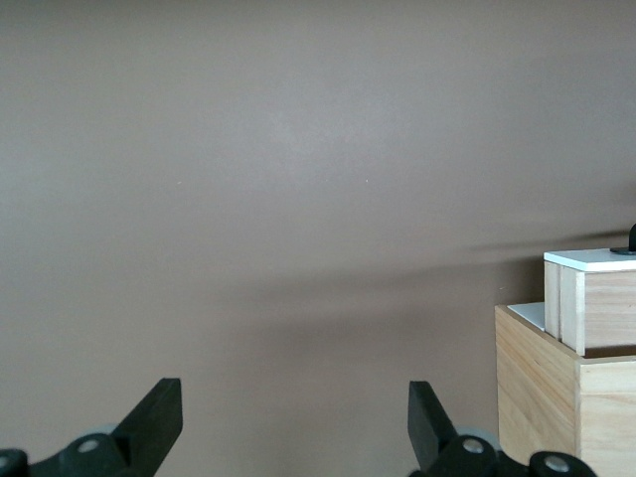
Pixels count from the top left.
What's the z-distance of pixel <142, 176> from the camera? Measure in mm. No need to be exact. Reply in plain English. The depth is 568 mm.
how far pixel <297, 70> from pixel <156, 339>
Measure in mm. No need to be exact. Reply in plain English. Roughly 459 mm in a straight line.
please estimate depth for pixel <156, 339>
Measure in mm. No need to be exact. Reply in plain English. The camera is 603 mm from pixel <156, 339>.
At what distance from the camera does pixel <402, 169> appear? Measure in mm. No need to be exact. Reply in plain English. The camera is 554 mm from pixel <402, 169>.
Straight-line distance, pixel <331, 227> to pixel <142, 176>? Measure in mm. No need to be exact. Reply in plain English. They're about 289 mm apart.
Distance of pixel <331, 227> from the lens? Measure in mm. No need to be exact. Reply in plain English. Approximately 569 mm.
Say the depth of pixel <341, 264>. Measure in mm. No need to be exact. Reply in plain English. I'd estimate 577 mm.
